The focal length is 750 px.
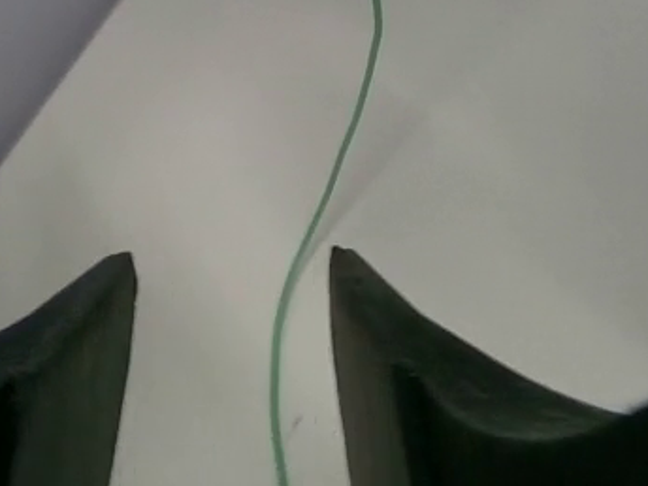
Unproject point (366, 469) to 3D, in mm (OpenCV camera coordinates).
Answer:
(6, 32, 110)

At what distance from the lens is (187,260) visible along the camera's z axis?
0.436 metres

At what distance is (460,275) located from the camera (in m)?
0.321

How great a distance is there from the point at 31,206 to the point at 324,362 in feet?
1.135

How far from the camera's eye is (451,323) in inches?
12.41

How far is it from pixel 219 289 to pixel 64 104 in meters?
0.302

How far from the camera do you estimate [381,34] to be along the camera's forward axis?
404 mm

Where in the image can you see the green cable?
(377, 23)

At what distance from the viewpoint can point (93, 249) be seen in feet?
1.652

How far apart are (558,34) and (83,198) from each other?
352 millimetres

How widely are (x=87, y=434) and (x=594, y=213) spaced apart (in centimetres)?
23.4

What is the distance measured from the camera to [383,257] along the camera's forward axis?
34.8 centimetres

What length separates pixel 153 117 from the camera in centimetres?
51.8

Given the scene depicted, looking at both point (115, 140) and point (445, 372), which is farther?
point (115, 140)

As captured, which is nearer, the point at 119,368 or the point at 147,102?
the point at 119,368

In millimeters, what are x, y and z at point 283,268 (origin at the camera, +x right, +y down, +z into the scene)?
(-21, 13, 385)

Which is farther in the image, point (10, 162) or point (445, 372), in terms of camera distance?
point (10, 162)

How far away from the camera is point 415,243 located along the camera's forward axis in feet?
1.117
